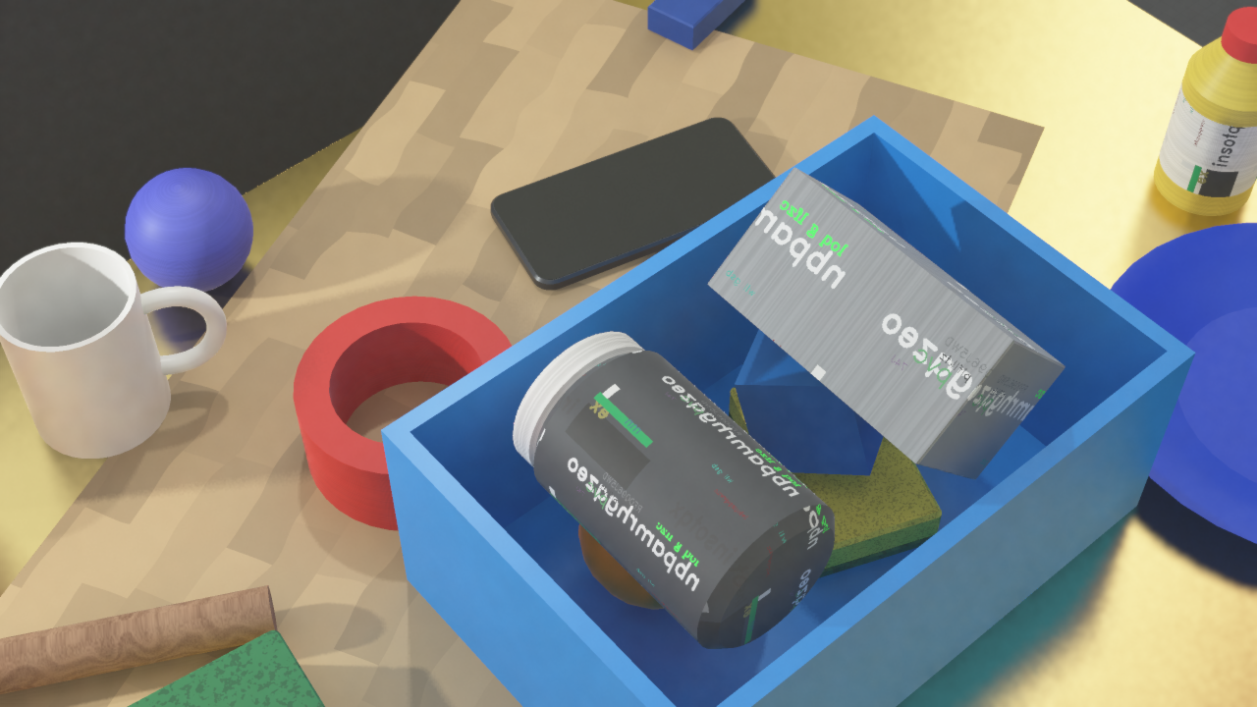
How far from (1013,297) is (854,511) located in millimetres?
129

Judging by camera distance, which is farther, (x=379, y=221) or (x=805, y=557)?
(x=379, y=221)

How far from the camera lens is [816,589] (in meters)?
0.869

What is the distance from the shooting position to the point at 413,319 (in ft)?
3.004

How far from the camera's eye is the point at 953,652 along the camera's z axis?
842 mm

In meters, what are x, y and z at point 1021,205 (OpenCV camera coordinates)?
(0.223, -0.084, 1.032)

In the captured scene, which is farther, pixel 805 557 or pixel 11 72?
pixel 11 72

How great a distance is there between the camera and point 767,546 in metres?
0.711

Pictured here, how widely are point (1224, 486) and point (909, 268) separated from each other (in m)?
0.240

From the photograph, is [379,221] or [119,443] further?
[379,221]

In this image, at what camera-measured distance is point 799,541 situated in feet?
2.378

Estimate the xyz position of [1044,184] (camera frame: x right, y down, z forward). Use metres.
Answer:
(0.238, -0.097, 1.043)

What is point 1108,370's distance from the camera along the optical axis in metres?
0.851

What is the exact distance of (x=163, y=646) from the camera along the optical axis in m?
0.830

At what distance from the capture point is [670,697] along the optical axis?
0.832m

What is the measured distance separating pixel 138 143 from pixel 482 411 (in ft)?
2.241

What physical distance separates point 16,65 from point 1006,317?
740 millimetres
